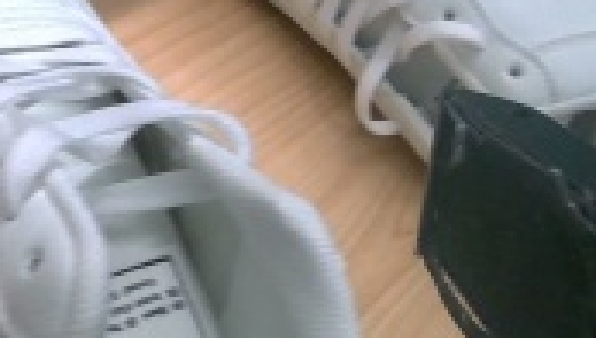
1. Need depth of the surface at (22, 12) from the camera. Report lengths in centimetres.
20.2 centimetres or so.
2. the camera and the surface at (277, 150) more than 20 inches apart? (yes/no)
no
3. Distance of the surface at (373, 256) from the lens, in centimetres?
The depth is 30.1 centimetres.
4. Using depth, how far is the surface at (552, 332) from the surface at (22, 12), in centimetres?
Roughly 16.8 centimetres in a straight line.
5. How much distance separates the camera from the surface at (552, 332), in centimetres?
Roughly 8.7 centimetres.
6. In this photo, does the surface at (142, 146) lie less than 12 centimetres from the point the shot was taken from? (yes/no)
no
